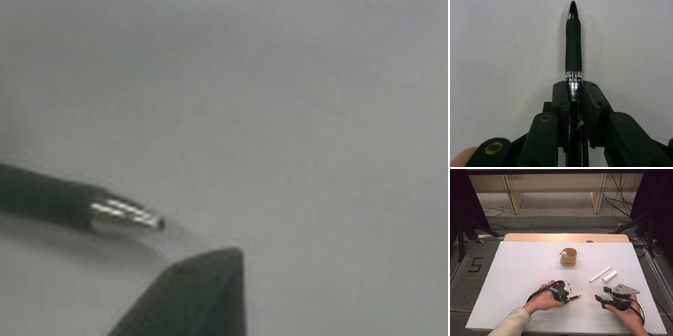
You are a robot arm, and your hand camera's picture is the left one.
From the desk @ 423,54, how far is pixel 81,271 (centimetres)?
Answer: Somewhere around 11.7 centimetres.
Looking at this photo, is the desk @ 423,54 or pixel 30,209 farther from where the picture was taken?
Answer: The desk @ 423,54 is further away.
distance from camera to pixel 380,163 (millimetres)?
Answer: Close to 185 millimetres.
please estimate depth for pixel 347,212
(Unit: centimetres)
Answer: Around 17.5 centimetres.
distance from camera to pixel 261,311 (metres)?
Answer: Approximately 0.158 metres.
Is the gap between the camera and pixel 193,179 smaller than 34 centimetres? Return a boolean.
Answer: True
